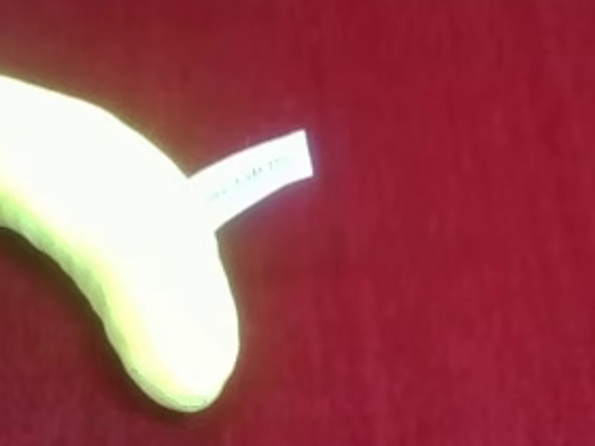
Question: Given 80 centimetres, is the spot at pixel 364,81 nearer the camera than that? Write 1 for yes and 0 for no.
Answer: 1

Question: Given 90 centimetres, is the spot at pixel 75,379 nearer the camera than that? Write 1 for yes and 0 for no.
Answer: 1

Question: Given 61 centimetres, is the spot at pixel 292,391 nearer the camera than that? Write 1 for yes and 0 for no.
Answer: 1

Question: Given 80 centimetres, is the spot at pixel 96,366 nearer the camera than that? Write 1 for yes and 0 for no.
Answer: 1

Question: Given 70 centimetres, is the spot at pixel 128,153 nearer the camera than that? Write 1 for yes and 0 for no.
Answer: 1

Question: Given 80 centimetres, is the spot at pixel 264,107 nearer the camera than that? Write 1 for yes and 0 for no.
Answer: 1

